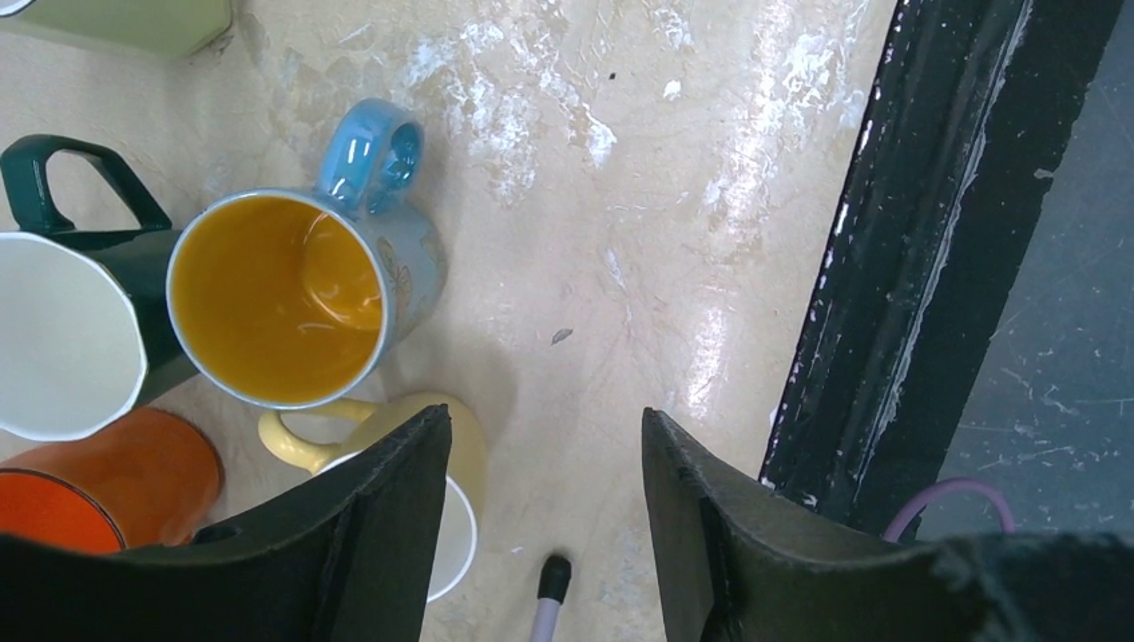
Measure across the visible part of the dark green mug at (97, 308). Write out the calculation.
True span: about 12.1 cm
Edge pixels: (97, 146), (97, 430)
Apparent span = 430 - 146 = 284 px
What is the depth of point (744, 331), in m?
0.341
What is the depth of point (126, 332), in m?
0.220
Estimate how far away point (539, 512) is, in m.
0.367
